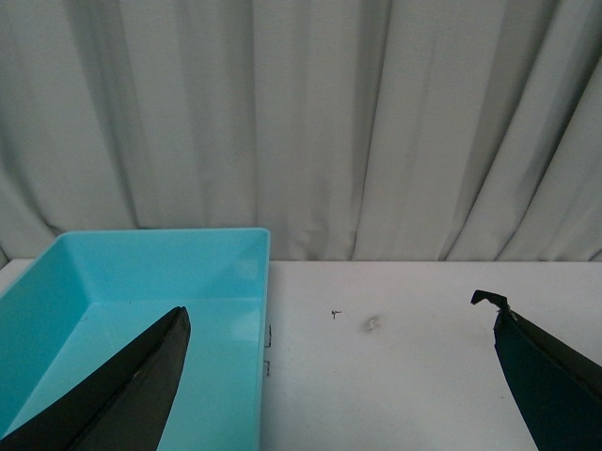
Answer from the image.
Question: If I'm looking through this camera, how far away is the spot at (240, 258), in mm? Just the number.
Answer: 447

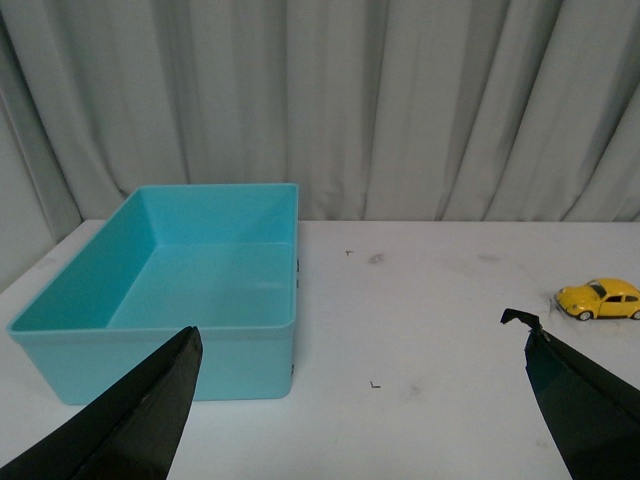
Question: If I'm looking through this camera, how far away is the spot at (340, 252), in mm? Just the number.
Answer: 622

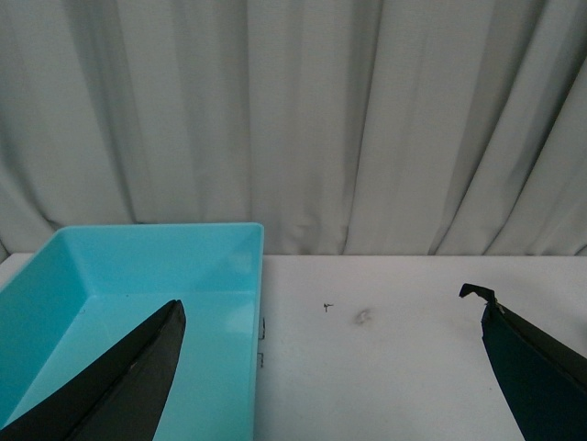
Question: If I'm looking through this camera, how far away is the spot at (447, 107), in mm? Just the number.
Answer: 413

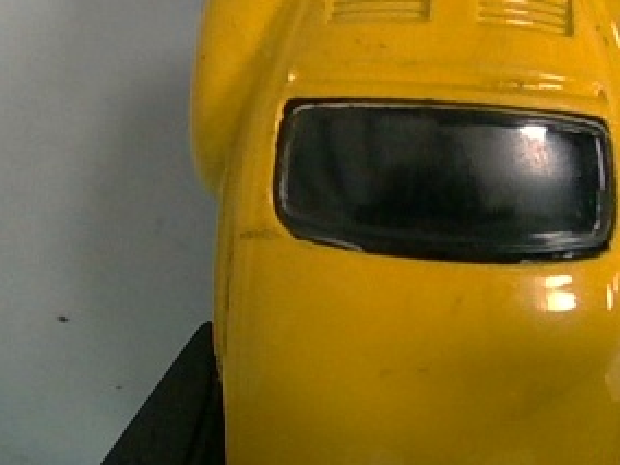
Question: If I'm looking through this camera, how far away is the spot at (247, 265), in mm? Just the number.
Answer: 71

